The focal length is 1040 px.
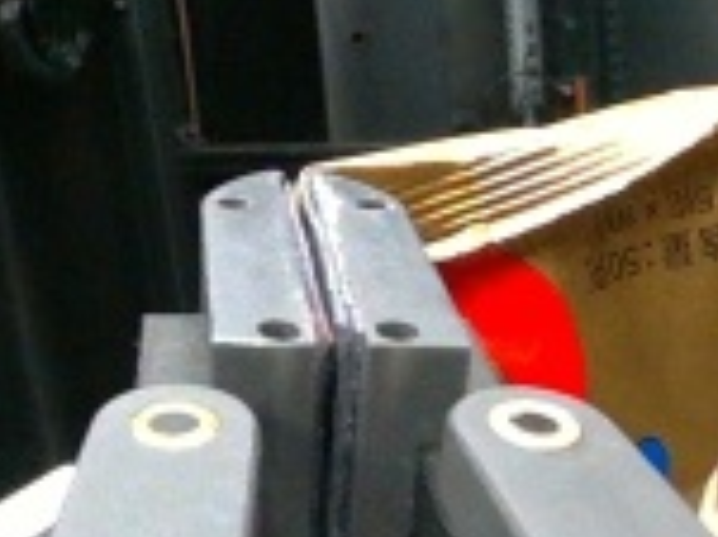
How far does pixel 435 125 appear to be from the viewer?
5.413 feet

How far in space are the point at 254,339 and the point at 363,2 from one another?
1.605m

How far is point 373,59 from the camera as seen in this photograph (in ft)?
5.418

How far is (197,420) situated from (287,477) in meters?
0.014

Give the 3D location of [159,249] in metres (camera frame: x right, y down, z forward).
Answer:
(-0.326, -0.031, 1.649)

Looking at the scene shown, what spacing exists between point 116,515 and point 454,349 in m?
0.031

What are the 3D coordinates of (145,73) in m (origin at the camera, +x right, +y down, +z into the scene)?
(-0.329, -0.299, 1.546)

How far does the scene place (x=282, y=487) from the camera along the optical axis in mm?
85

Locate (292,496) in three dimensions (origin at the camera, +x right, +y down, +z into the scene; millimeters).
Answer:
(-6, 18, 85)

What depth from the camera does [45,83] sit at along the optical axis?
1.496 m

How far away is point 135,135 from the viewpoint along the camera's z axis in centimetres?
159.9

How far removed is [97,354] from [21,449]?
0.639 feet

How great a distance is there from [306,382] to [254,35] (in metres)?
1.498

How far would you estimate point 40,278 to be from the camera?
1526mm

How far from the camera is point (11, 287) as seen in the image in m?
1.485

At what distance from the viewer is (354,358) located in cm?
8.3

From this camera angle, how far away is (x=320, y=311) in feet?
0.296
